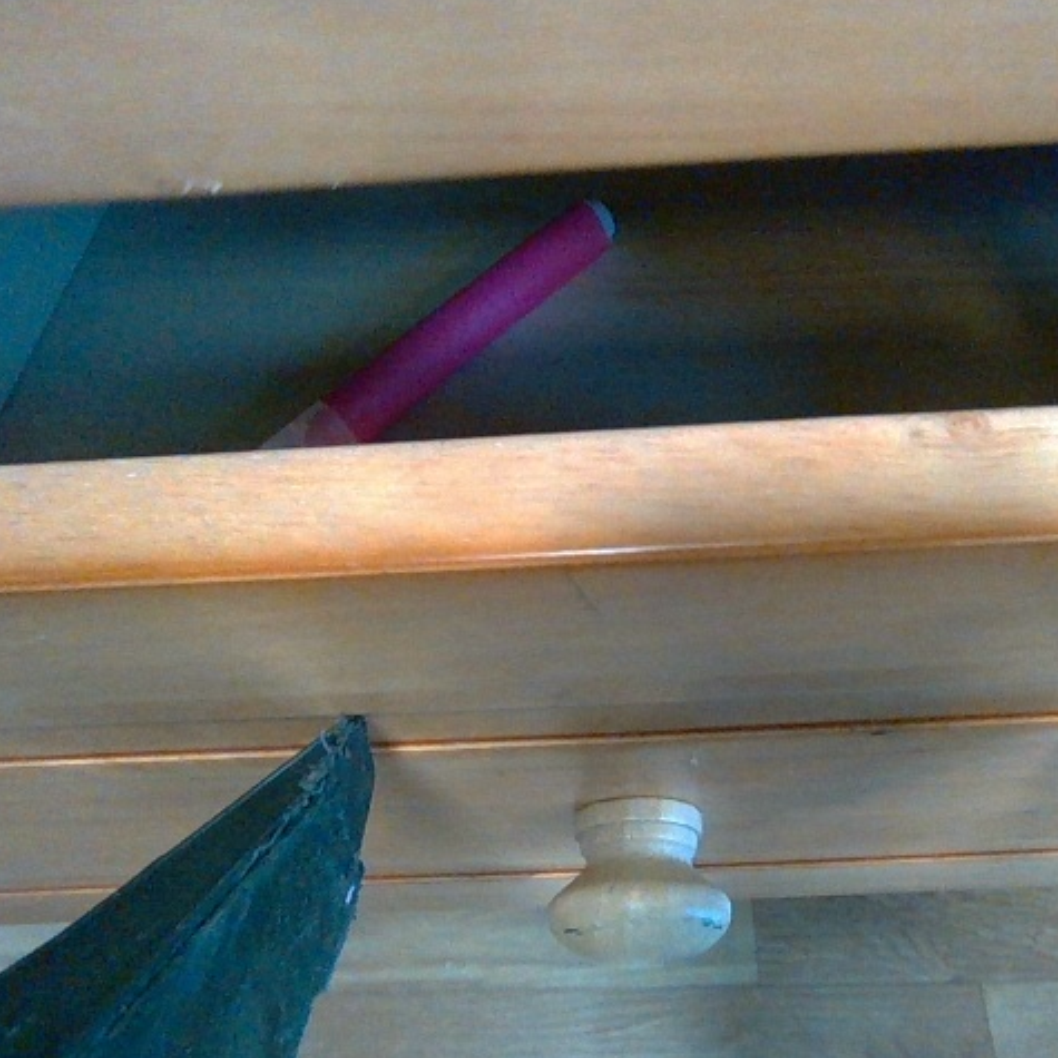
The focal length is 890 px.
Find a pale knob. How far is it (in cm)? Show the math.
Location: (640, 878)
Edge pixels: (640, 796), (640, 961)
Size in pixels = 961 - 796 = 165 px
Physical size: about 2.0 cm
Depth = focal length * physical size / size in pixels = 890 * 2.0 / 165 = 10.8 cm
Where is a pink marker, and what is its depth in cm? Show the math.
Location: (462, 324)
Edge pixels: (426, 316), (464, 365)
Size in pixels = sqrt((464 - 426)^2 + (365 - 316)^2) = 62 px
Physical size: about 1.5 cm
Depth = focal length * physical size / size in pixels = 890 * 1.5 / 62 = 21.5 cm
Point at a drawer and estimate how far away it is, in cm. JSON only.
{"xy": [651, 495], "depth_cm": 7.0}
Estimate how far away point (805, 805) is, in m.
0.119
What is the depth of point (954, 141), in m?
0.090
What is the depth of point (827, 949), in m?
0.418
